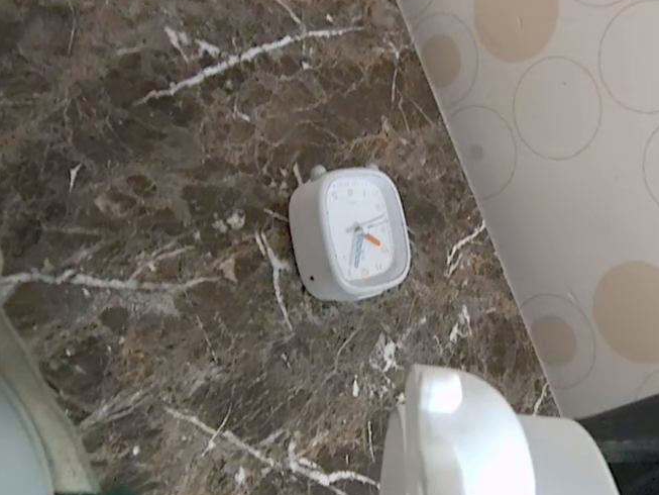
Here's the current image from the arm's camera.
depth of the small square white clock at <350, 237> (inches) = 20.4
dist point <333, 260> to the small square white clock at <350, 237> (inches) = 1.2
point <137, 161>–point <72, 8> distance (inches) = 4.0
point <84, 335> compared to point <333, 260>, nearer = point <84, 335>
foreground pick, point <157, 183> vs point <539, 423> = point <539, 423>
